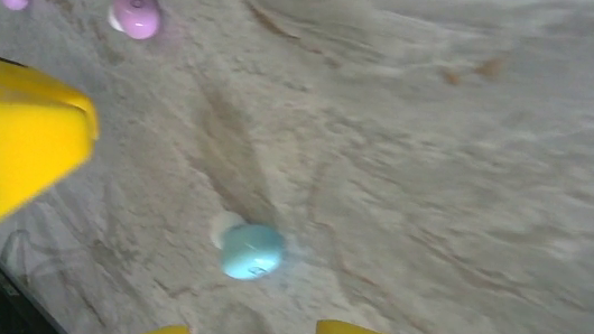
- I need the width of the teal earbud at x=250, y=249. Measure in cm. Answer in a sentence.
- A gripper closing on the teal earbud at x=250, y=249 needs an opening of about 1.7 cm.
- How far away from the viewer does the teal earbud at x=250, y=249 sit (cm)? Answer in a sentence.
- From the look of it, the teal earbud at x=250, y=249 is 13.0 cm from the camera.
